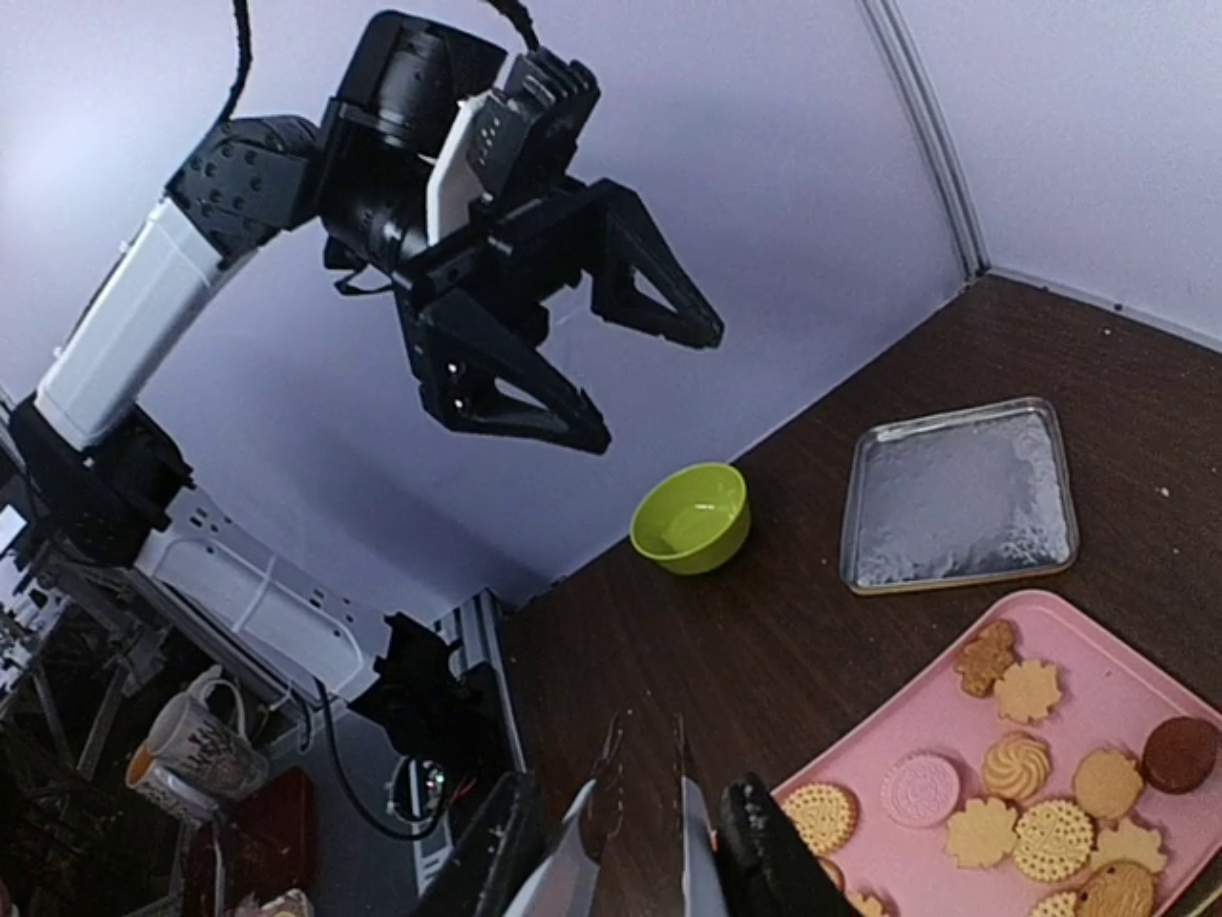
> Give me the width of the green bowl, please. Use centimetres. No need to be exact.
11
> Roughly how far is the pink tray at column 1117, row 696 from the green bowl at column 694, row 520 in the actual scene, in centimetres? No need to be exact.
40
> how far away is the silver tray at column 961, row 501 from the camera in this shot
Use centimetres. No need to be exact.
47
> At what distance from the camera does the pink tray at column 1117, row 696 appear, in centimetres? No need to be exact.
29
